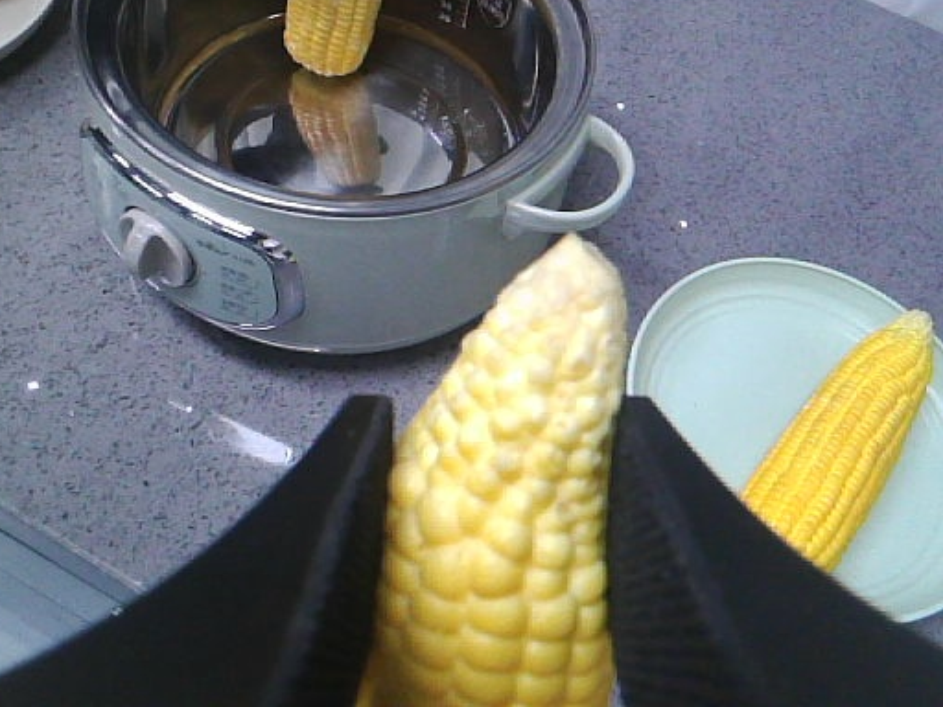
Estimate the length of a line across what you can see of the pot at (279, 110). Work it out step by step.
Actual span ≈ 21.9 cm
Edges: (89, 122), (587, 91)
Apparent span = √((587 − 89)² + (122 − 91)²) = 499 px
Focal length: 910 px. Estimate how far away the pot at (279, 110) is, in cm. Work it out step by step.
Distance from the camera = focal length × actual span / apparent span = 910 × 21.9 / 499 = 39.9 cm
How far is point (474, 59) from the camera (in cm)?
52.4
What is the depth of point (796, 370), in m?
0.50
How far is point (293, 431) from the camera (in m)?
0.45
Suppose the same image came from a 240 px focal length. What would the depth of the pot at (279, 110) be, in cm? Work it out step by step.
Distance from the camera = focal length × actual span / apparent span = 240 × 21.9 / 499 = 10.5 cm
